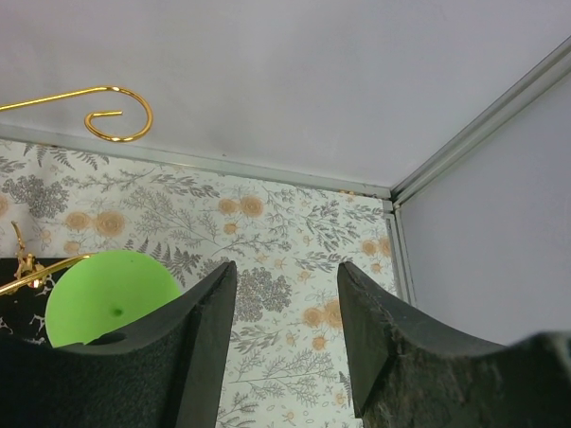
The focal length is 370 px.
Q1. camera to the surface at 221,286 distance pls
A1. 11.5 centimeters

Q2. In this picture, how far from the camera is the surface at 534,147?
A2. 49.8 centimeters

Q3. The surface at 452,177: how much farther than the surface at 511,293?
A3. 13.1 centimeters

Q4. What's nearer the camera in this picture, the surface at 358,85 or the surface at 352,147?
A4. the surface at 358,85

Q5. Camera distance of the surface at 298,98?
A5. 52.6 centimeters

